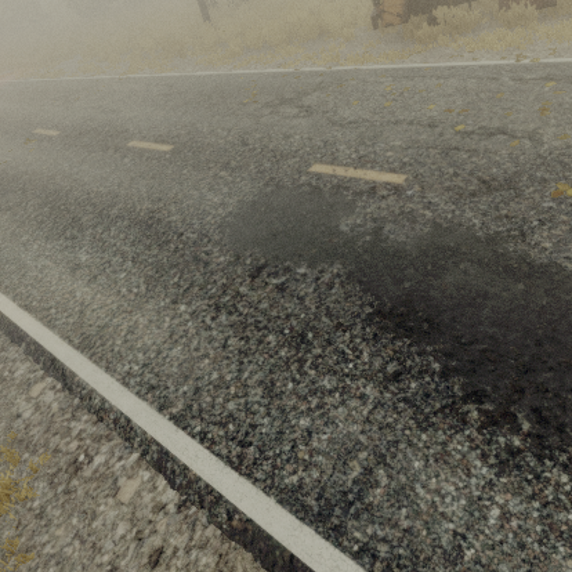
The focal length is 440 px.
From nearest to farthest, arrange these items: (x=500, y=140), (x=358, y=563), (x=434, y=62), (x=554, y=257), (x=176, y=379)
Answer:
(x=358, y=563) < (x=554, y=257) < (x=176, y=379) < (x=500, y=140) < (x=434, y=62)

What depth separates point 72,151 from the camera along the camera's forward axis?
10266 millimetres

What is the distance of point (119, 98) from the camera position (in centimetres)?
1257

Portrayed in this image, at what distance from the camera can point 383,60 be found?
345 inches

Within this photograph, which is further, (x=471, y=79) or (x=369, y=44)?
(x=369, y=44)

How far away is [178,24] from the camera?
18681mm

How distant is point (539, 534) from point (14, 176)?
11389 mm

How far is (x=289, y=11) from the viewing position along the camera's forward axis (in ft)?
41.8

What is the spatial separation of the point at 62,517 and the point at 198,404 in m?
1.34

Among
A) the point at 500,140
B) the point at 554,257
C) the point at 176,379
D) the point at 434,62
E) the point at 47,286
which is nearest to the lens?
the point at 554,257

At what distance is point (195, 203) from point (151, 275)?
140 cm

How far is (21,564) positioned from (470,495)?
11.2ft

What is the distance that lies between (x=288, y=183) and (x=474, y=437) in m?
4.15

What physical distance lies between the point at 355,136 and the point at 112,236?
382 cm

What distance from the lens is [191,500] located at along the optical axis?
3.60 metres

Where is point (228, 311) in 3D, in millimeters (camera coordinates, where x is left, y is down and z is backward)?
(555, 247, -4691)

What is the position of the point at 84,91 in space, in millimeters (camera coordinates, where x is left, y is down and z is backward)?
(6278, -6223, -14698)

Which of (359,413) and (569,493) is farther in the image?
(359,413)

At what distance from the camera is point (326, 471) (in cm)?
318

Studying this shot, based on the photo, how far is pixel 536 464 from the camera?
2.62 meters

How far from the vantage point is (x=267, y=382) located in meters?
3.90

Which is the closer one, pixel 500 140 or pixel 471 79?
pixel 500 140
